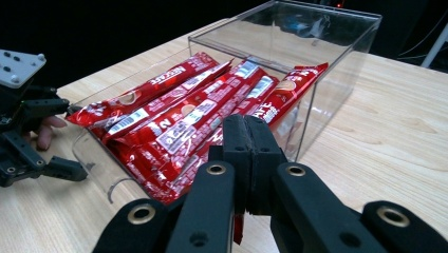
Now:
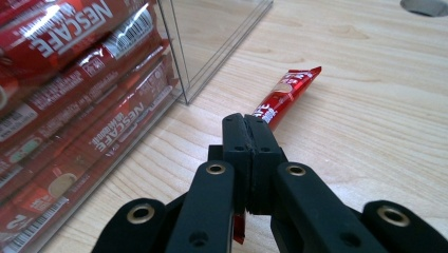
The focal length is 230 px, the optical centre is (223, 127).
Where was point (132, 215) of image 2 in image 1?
on the gripper
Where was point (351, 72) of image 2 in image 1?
[421, 159]
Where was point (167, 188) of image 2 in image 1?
hidden
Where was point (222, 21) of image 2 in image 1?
[314, 101]
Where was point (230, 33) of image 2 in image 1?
[321, 111]
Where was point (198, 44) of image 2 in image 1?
hidden
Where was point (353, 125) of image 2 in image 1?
[425, 204]
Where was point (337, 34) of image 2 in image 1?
[408, 125]
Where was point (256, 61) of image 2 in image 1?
[342, 137]
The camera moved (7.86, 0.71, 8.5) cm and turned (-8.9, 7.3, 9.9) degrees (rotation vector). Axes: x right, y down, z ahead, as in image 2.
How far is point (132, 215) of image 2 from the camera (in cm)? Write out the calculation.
Match in image 1: it moves with the camera, so can't triangulate
Depth ≈ 5.9 cm
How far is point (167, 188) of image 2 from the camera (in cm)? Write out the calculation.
Match in image 1: hidden, so can't triangulate
Depth ≈ 14.5 cm
